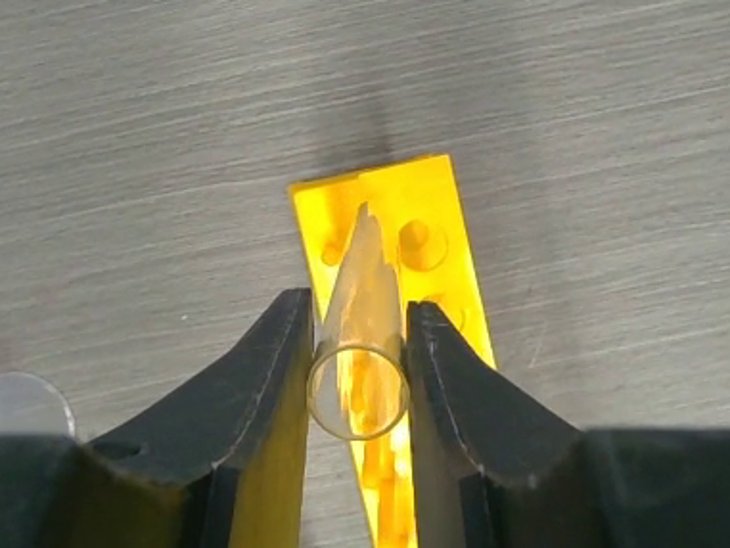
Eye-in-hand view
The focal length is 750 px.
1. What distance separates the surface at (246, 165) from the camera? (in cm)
~40 centimetres
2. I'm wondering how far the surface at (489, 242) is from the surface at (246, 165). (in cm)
~14 centimetres
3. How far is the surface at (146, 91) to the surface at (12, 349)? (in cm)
~16 centimetres
